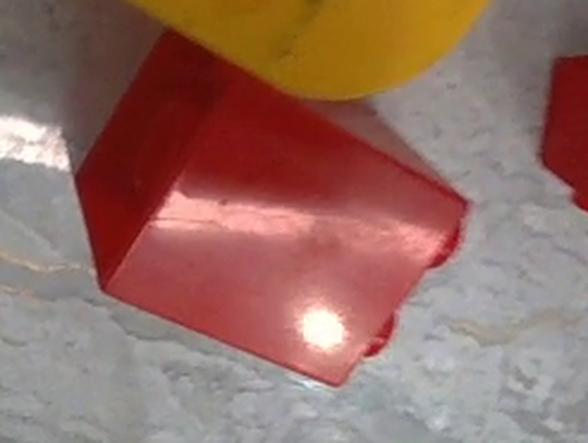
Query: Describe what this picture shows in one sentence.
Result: A close-up of a glossy red toy-like block lying on a grey marbled surface, with a rounded yellow object at the top edge and another red piece at the right edge.
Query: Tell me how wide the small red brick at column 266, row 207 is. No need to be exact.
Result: around 3 centimetres
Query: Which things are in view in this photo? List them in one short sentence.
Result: A shiny red block, part of another red piece, and part of a smooth yellow object on a grey marbled surface.
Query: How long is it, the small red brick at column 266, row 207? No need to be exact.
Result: around 5 centimetres
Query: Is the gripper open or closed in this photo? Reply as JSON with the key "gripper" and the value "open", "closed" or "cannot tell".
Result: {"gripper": "cannot tell"}
